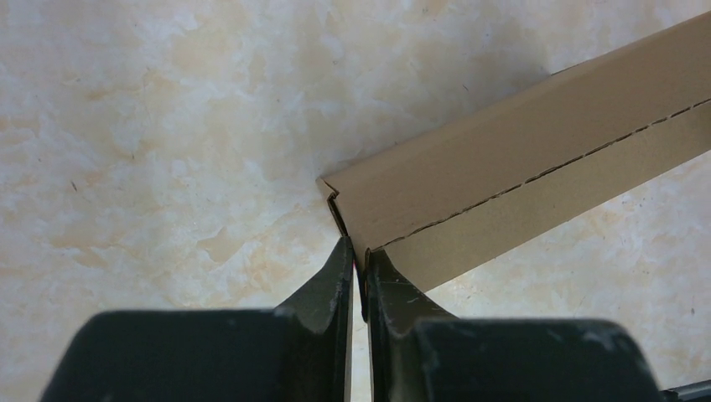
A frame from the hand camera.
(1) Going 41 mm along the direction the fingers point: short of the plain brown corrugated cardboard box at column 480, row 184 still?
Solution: No
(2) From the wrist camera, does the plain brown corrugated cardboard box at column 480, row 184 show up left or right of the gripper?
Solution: right
